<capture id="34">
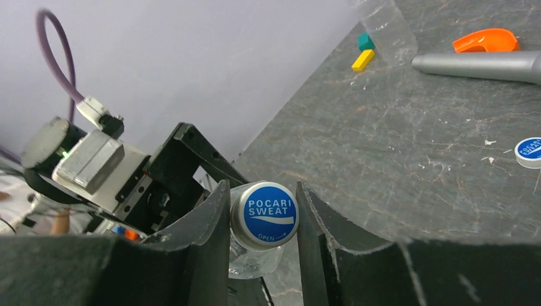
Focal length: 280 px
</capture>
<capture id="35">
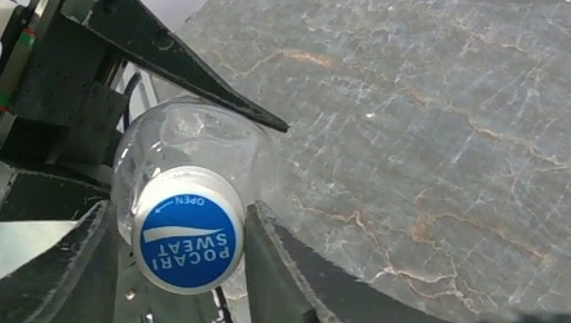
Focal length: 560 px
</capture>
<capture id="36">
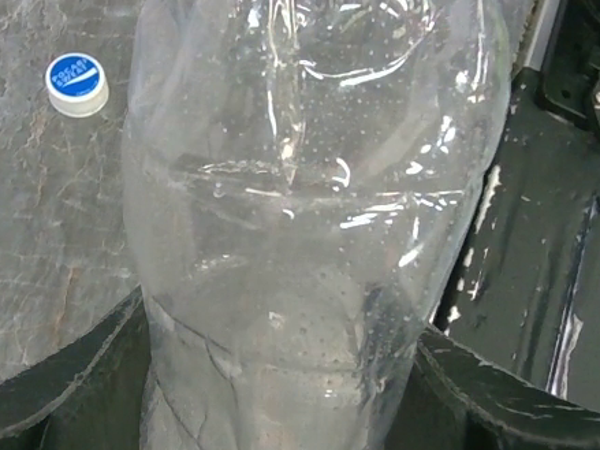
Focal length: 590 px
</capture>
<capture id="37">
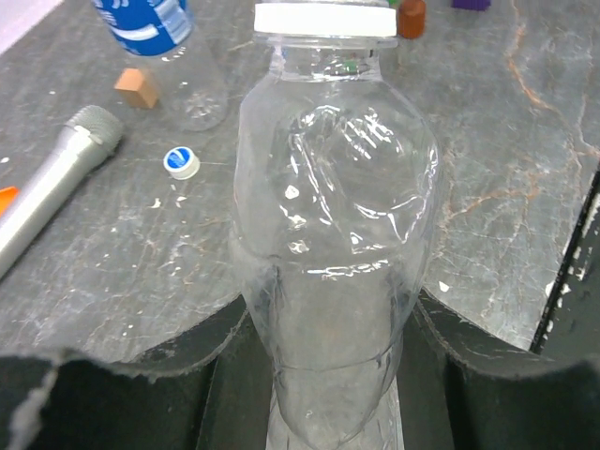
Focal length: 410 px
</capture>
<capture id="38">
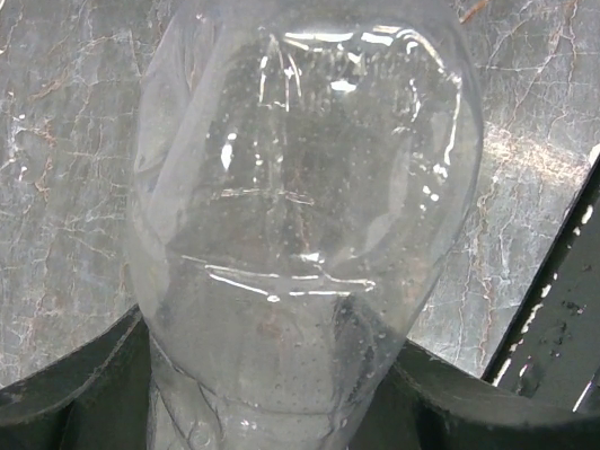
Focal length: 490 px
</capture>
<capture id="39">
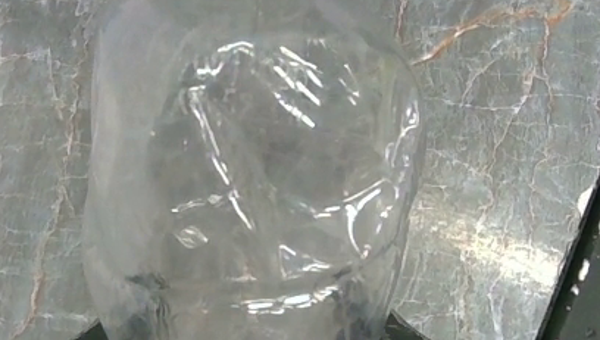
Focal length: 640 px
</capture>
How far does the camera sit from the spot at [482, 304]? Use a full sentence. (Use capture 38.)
The camera is separated from the spot at [482, 304] by 25.3 centimeters.
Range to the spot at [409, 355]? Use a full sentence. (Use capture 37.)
The spot at [409, 355] sits 10.6 centimeters from the camera.
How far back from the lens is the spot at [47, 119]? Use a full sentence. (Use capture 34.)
The range from the camera to the spot at [47, 119] is 65.6 centimeters.
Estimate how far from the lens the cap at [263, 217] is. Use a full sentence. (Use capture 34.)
The distance from the camera to the cap at [263, 217] is 12.0 centimeters.
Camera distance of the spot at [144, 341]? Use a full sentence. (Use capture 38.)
Relative to the camera, the spot at [144, 341] sits at a depth of 10.9 centimeters.
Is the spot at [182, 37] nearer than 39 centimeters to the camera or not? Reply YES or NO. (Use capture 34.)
NO
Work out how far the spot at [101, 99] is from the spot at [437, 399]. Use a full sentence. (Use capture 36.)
The distance separating the spot at [101, 99] and the spot at [437, 399] is roughly 26.6 centimeters.
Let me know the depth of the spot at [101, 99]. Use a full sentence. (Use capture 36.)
The camera sees the spot at [101, 99] at a depth of 30.5 centimeters.
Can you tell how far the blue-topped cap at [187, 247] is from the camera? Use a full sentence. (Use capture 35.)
Along the camera's viewing axis, the blue-topped cap at [187, 247] is 13.6 centimeters out.
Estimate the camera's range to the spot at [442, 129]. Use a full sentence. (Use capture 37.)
The spot at [442, 129] sits 37.9 centimeters from the camera.
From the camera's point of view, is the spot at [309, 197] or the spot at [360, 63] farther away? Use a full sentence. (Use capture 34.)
Checking the spot at [360, 63] against the spot at [309, 197], the farther from the camera turns out to be the spot at [360, 63].
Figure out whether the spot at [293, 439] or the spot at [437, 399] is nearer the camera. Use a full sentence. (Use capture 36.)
The nearer to the camera, of the spot at [437, 399] and the spot at [293, 439], is the spot at [437, 399].
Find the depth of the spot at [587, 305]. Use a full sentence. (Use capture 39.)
The camera's distance to the spot at [587, 305] comes out to 26.4 centimeters.
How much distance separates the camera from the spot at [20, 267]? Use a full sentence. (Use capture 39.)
In camera coordinates, the spot at [20, 267] has a depth of 27.4 centimeters.
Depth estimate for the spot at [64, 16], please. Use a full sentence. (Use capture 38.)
The camera is separated from the spot at [64, 16] by 27.7 centimeters.
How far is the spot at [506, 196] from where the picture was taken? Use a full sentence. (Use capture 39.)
From the lens, the spot at [506, 196] is about 27.6 centimeters away.
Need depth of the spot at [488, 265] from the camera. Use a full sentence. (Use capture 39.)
The depth of the spot at [488, 265] is 26.9 centimeters.
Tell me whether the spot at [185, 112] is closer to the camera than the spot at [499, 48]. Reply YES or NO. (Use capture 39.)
YES
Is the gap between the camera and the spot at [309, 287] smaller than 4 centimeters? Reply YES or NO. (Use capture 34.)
NO
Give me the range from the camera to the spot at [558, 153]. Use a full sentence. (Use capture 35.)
The range from the camera to the spot at [558, 153] is 31.6 centimeters.
